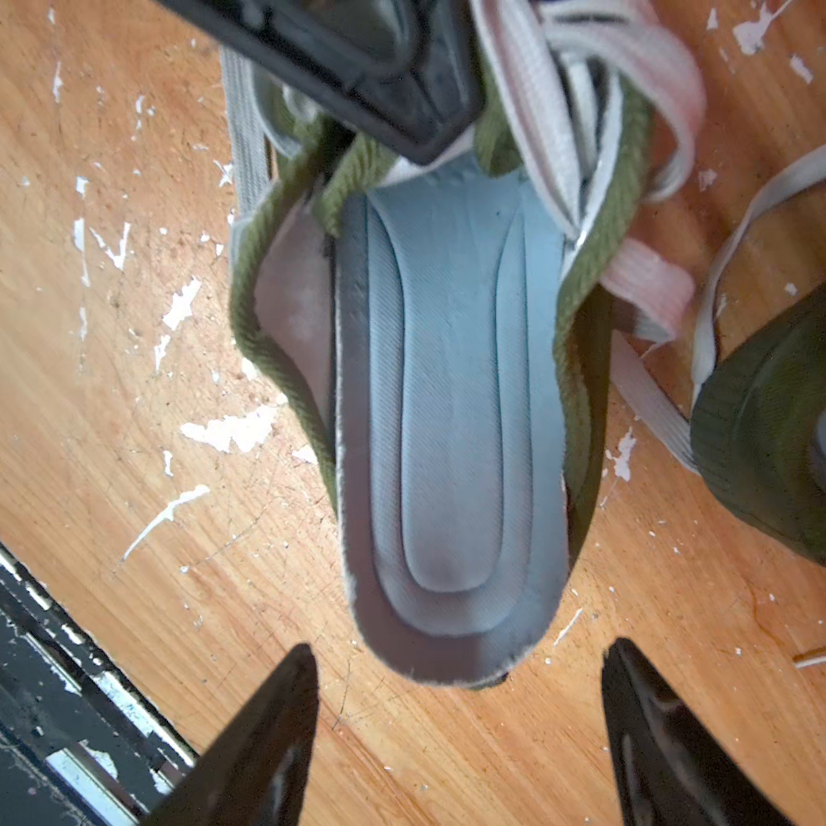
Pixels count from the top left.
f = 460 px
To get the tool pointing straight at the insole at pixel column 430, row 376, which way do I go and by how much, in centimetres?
left 0.9 / up 4.4
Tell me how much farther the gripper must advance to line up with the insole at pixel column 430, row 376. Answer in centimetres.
3.9
